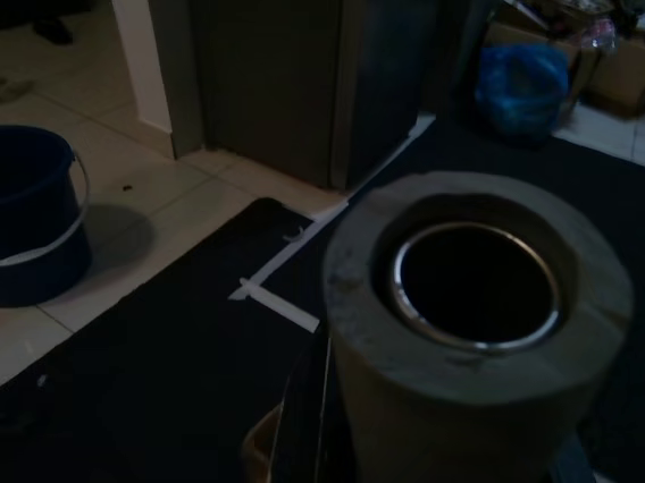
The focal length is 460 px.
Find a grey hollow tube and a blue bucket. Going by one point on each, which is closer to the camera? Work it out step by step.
Grey hollow tube: pixel (458, 398), depth ≈ 6.9 cm
Blue bucket: pixel (43, 244), depth ≈ 78.5 cm
Compare the depths: 6.9 < 78.5
Answer: grey hollow tube
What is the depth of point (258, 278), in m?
0.929
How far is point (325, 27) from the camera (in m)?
0.939
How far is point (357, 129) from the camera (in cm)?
108.0
